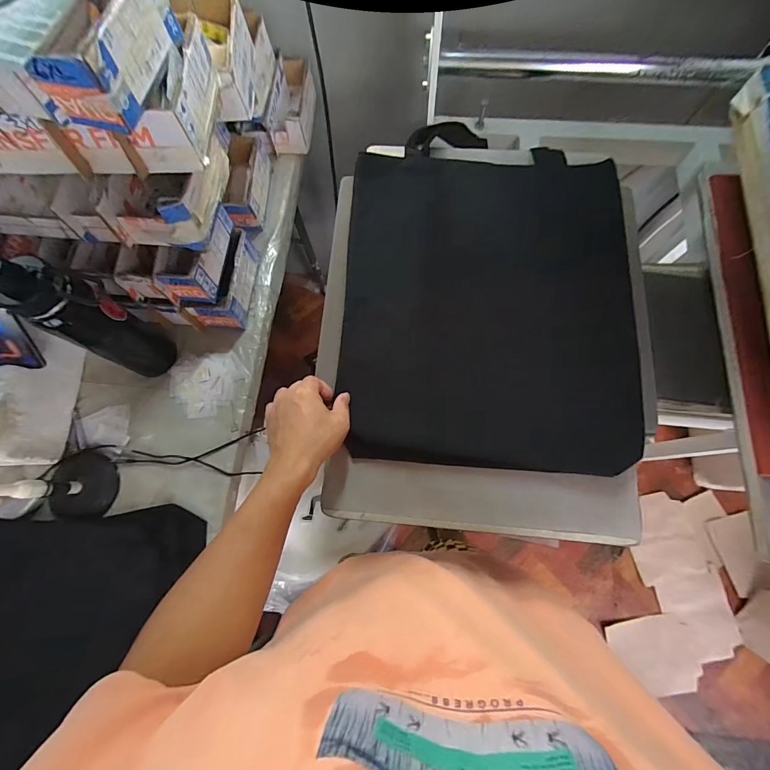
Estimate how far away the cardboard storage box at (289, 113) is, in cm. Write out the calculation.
Opposite edges: (297, 57), (288, 155)
True size ≈ 19.7 cm
Size in the image = √((297 − 288)² + (155 − 57)²) = 98 px
Focal length ≈ 370 px
Depth = focal length × true size / size in the image = 370 × 19.7 / 98 = 74.4 cm
